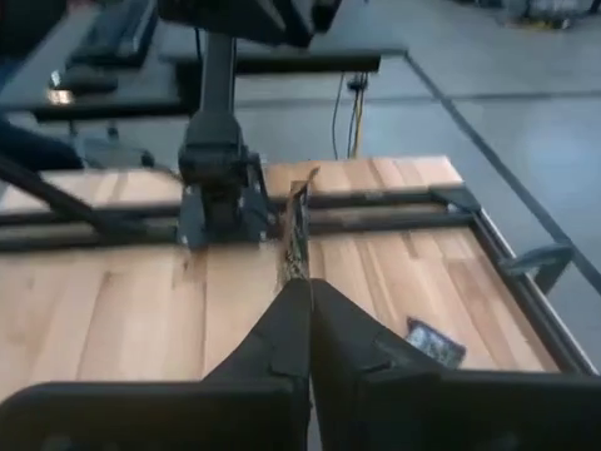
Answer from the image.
Need to know if the point at (233, 203) is further from the camera than the point at (576, 325). Return a boolean.
Answer:
false
Who is nearer to the camera, the point at (596, 301) or the point at (582, 77)?
Answer:
point at (596, 301)
depth check: the point at (492, 44) vs the point at (115, 336), which is farther
Answer:
point at (492, 44)
What depth would a depth sensor at the camera report for the point at (381, 140)? Measure in m. Roughly is fine.
Answer:
2.4
Measure the straight-line distance from the point at (582, 77) to the point at (492, 44). Measure in m. Roughly is fine.
Answer:
0.8
